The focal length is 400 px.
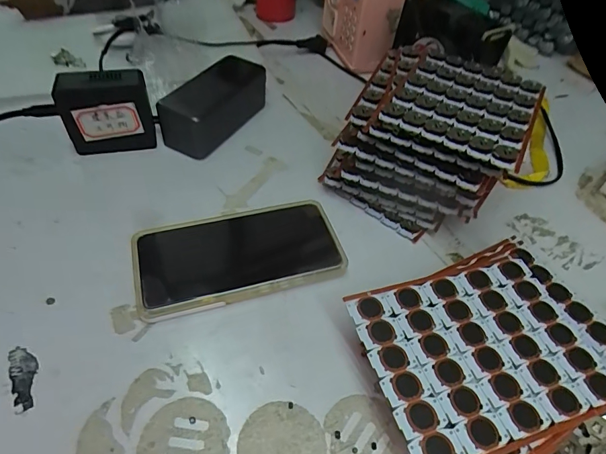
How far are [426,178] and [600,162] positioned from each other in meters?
0.290

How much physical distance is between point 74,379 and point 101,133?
0.777ft

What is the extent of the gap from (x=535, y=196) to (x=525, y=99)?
0.387 feet

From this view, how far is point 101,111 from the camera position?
37.4 cm

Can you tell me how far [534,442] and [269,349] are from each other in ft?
0.565

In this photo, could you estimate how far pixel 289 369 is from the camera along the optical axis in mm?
283

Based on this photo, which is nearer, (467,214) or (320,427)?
(320,427)

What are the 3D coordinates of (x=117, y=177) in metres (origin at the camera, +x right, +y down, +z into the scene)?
(-0.199, -0.053, 0.430)

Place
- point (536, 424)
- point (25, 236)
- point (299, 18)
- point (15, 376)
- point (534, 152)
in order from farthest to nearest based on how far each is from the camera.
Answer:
point (299, 18), point (534, 152), point (25, 236), point (15, 376), point (536, 424)

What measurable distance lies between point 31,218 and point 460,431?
0.377 m

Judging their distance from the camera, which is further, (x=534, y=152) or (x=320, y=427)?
(x=534, y=152)

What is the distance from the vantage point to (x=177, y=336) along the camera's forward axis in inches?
11.43

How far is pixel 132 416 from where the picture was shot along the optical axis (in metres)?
0.255

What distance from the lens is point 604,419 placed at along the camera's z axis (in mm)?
273

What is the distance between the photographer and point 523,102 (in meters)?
0.358

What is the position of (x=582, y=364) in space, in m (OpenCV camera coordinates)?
(0.185, 0.091, 0.264)

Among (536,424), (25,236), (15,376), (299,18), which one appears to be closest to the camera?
(536,424)

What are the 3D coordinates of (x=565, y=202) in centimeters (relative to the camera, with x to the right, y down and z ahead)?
(28.1, -2.6, 42.8)

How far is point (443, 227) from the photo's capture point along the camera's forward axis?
377 mm

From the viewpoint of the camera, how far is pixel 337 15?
0.586 metres

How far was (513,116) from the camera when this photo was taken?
34.2cm

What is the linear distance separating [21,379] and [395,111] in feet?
1.087
